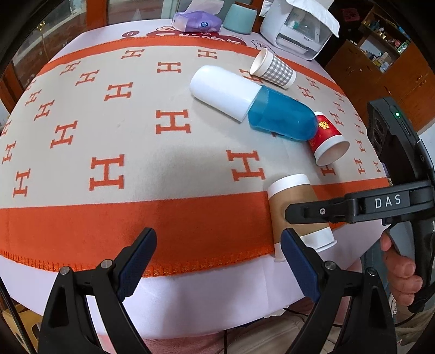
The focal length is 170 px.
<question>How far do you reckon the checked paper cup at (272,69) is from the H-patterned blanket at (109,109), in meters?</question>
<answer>0.306 m</answer>
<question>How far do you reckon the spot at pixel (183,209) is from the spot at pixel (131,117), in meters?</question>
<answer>0.144 m</answer>
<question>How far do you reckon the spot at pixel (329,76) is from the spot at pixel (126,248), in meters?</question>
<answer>0.917 m</answer>
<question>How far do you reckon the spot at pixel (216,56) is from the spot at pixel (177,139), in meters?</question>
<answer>0.266 m</answer>
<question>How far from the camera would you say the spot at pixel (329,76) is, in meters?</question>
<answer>Somewhere near 0.529 m.</answer>
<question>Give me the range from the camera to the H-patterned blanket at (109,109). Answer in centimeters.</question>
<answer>The depth is 19.1 cm.</answer>
